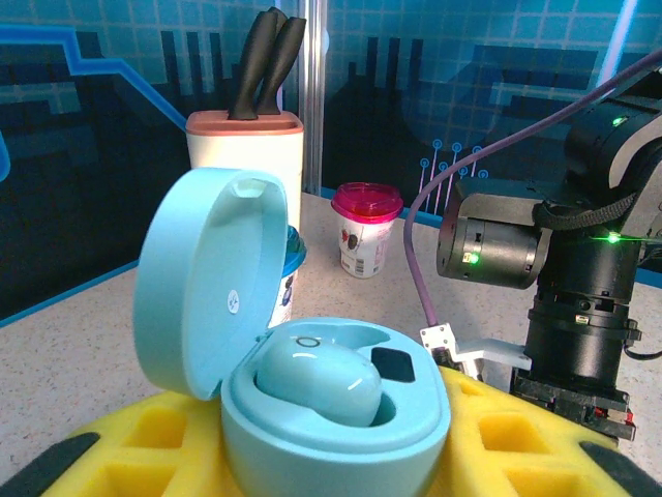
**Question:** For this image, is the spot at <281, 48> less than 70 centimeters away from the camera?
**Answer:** Yes

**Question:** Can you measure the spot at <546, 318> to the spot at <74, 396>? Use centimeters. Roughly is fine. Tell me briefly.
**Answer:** Looks like 40 centimeters.

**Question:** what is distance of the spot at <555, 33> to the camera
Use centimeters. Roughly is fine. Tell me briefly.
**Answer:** Close to 58 centimeters.

